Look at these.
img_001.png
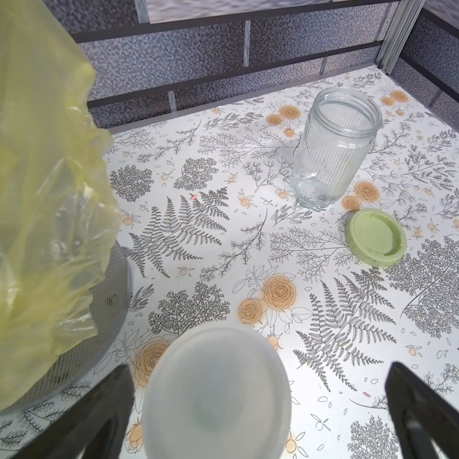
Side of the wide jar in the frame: right.
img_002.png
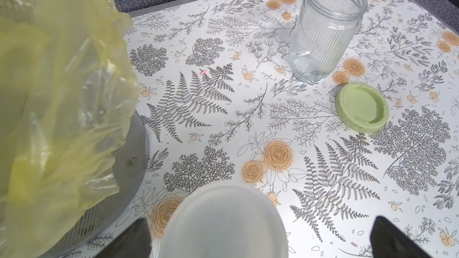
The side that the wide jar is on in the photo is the right.
